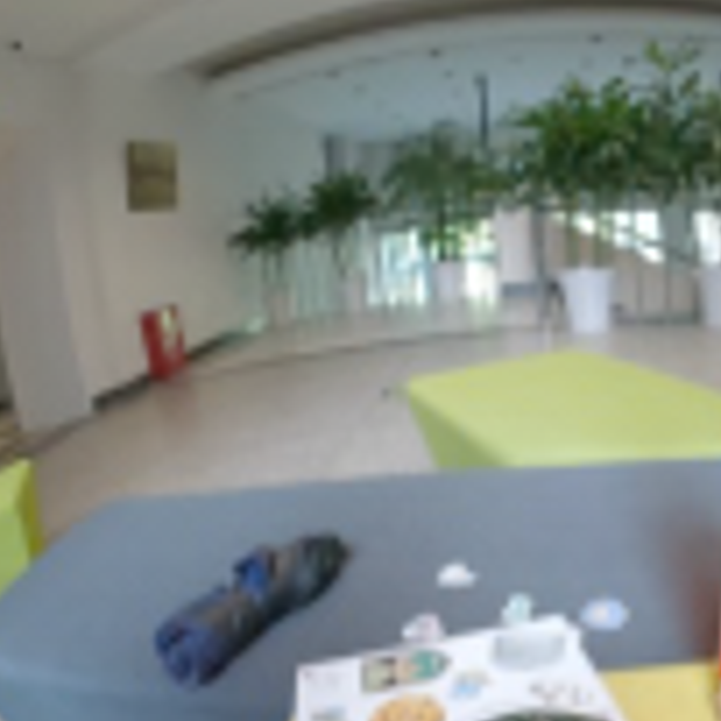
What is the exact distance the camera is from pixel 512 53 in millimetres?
5781

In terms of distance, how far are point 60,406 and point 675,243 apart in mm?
4854

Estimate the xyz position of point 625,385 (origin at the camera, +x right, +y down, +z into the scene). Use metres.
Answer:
(0.504, 0.034, 1.118)

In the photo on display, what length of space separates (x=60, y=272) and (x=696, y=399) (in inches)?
182.36

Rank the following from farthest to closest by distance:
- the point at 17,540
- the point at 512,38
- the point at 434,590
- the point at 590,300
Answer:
the point at 512,38
the point at 590,300
the point at 17,540
the point at 434,590

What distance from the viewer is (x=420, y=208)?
6.08 meters

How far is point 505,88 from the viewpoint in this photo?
5.91m

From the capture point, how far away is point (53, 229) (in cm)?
434.7

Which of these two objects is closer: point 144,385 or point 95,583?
point 95,583

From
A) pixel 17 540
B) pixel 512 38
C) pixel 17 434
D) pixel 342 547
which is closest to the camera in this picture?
pixel 342 547

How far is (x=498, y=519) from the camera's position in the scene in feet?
2.24

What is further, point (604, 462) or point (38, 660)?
point (604, 462)

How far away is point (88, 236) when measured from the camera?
466.9cm

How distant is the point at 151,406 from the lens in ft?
13.84

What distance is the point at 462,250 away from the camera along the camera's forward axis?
5908 mm

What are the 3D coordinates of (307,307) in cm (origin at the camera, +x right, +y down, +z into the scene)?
(-58.8, -59.1, 671.9)

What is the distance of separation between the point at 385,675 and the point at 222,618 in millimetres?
198

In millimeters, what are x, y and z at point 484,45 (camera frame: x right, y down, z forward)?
(1023, -3405, 5852)

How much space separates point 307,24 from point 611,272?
377.1 cm

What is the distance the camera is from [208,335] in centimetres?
613.0

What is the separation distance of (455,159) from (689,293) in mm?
2759

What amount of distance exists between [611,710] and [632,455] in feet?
1.76

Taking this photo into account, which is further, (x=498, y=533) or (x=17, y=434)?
(x=17, y=434)
